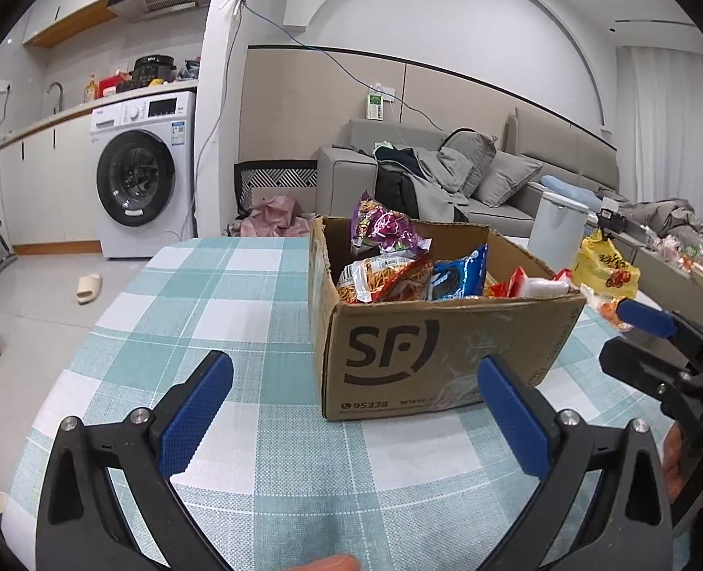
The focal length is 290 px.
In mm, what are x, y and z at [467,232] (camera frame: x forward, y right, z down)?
(303, 127, -57)

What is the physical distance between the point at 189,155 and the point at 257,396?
1.350m

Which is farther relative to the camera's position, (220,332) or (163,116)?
(163,116)

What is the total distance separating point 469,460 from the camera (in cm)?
17.1

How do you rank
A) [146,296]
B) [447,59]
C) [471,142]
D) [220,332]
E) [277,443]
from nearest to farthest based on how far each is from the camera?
[277,443]
[220,332]
[146,296]
[471,142]
[447,59]

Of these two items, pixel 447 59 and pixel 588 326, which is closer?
pixel 588 326

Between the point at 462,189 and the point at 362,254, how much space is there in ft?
4.770

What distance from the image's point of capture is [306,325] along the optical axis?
11.86 inches

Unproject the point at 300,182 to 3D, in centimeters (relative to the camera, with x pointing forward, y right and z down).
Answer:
(182.6, -33.8, -67.1)

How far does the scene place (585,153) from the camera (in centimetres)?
200.6

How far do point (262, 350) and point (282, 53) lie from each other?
6.345 ft

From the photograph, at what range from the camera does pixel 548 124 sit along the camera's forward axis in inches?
72.69

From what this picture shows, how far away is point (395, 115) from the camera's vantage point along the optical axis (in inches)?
68.36

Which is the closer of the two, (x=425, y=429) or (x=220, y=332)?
(x=425, y=429)

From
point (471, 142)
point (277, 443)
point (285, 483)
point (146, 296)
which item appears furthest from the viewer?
point (471, 142)

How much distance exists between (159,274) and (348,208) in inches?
37.27

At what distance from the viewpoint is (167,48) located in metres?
1.175

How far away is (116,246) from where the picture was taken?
1.219 m

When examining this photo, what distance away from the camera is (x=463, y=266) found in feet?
0.704

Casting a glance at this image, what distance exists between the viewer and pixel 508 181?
4.883ft

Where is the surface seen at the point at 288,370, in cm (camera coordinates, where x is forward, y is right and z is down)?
(24.3, -5.4, 7.3)

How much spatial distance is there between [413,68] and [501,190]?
1040 mm

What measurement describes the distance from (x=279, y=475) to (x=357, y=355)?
3.80 inches
